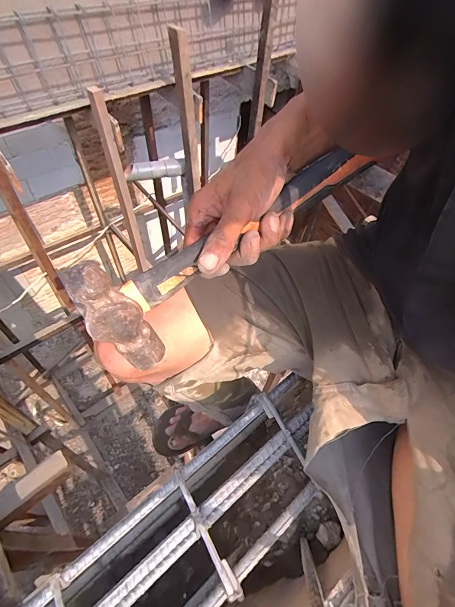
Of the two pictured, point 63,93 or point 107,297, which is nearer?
point 107,297

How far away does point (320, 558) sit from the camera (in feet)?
1.236

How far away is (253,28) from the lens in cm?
202.1

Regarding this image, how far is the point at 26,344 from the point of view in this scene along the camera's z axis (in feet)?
6.678

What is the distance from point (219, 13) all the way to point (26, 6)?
1.014 meters

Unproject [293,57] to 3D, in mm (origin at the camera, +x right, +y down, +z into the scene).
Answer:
(448, -1677, 2188)

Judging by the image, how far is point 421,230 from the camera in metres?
0.293

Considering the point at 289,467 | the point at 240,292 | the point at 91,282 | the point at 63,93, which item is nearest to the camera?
the point at 91,282

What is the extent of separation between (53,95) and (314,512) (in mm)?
1915

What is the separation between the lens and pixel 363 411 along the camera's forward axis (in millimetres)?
344

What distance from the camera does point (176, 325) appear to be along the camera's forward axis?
0.384m

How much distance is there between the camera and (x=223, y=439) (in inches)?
16.94

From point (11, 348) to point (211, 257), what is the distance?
86.53 inches

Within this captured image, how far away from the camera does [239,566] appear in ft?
1.161

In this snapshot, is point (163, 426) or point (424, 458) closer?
point (424, 458)

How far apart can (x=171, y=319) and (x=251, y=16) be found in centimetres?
239.1

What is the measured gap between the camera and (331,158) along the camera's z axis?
31.0 cm

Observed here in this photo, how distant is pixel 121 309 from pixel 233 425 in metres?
0.254

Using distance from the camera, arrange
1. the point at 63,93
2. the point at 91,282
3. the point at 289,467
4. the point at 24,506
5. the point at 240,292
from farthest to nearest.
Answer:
the point at 63,93, the point at 24,506, the point at 289,467, the point at 240,292, the point at 91,282

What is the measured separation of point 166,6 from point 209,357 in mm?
2052

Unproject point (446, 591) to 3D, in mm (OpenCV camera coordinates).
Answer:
(173, 227, 253)

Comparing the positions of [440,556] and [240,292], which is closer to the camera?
[440,556]

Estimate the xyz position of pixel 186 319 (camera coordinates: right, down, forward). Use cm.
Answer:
(-4.9, 1.9, 38.7)
